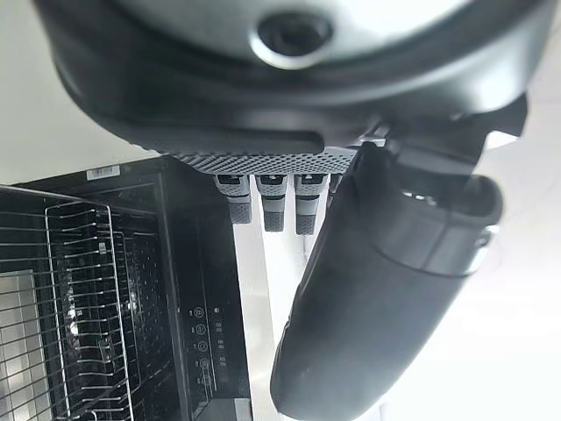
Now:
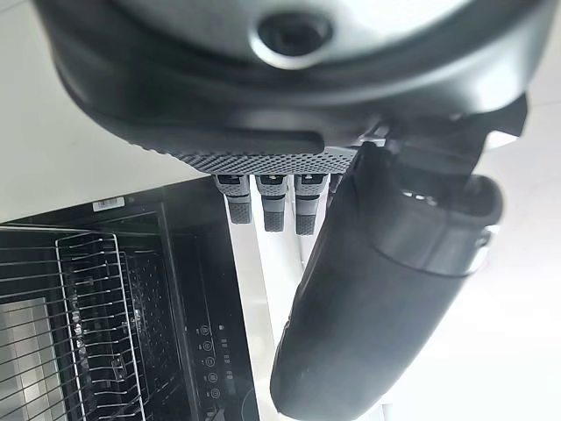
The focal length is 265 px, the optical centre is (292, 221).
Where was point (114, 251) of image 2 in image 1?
[107, 224]
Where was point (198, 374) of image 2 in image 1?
[189, 359]
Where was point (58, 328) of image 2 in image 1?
[44, 301]
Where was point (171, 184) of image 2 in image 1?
hidden
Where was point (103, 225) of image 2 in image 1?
[97, 197]
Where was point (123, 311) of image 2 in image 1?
[113, 289]
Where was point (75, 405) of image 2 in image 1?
[58, 384]
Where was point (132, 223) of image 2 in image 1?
[128, 198]
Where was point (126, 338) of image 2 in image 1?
[115, 317]
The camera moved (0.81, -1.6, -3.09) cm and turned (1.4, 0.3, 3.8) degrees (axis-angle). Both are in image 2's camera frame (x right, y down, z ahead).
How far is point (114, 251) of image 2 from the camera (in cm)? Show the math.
Same point in image 1: (107, 224)
Lens distortion: small
Corrected for the turn = (107, 224) rotated by (-1.4, -0.3, -3.8) degrees = (106, 243)
Parallax in x = 106 − 114 = -8 px, too small to triangulate
Depth by eye ≈ 42.4 cm
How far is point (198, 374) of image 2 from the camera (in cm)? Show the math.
Same point in image 1: (189, 359)
Lens distortion: small
Corrected for the turn = (189, 359) rotated by (-1.4, -0.3, -3.8) degrees = (196, 374)
Parallax in x = 196 − 198 = -2 px, too small to triangulate
Depth by eye ≈ 41.0 cm
